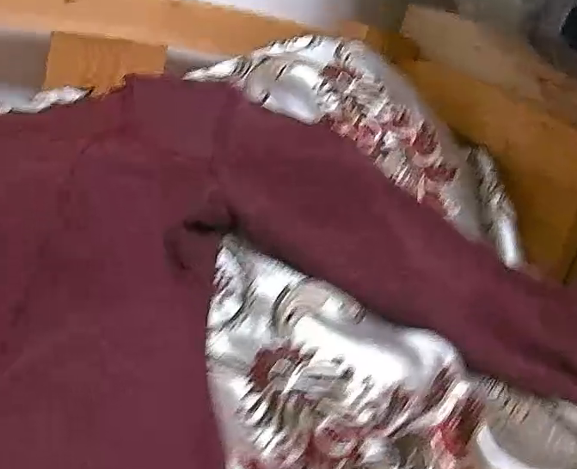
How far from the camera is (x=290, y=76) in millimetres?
591

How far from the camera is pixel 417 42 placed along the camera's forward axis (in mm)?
757

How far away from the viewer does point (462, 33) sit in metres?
0.68

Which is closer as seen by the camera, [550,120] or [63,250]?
[63,250]

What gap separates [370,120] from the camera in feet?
1.88

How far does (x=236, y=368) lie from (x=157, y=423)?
3.18 inches

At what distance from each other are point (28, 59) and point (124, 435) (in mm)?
485

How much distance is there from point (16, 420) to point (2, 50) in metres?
0.47

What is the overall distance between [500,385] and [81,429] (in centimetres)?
26.6

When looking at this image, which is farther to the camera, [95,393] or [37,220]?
[37,220]

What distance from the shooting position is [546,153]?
0.54 m

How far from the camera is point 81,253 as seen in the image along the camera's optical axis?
0.44 metres

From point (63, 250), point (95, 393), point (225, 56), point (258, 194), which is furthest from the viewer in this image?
point (225, 56)

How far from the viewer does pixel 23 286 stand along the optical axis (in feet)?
1.32

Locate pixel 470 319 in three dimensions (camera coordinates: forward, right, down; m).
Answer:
(0.430, 0.127, 0.054)

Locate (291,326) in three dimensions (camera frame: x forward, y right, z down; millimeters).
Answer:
(425, 2, 61)

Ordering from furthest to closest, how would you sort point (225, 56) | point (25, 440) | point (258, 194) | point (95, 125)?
point (225, 56)
point (95, 125)
point (258, 194)
point (25, 440)

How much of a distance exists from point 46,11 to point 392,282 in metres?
0.44

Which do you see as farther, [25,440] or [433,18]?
[433,18]

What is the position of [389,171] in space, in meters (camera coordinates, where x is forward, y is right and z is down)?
(0.553, 0.089, -0.056)

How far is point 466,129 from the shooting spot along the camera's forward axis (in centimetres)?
63.9

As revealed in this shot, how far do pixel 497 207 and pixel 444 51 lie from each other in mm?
251

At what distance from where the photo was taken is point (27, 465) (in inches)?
11.54
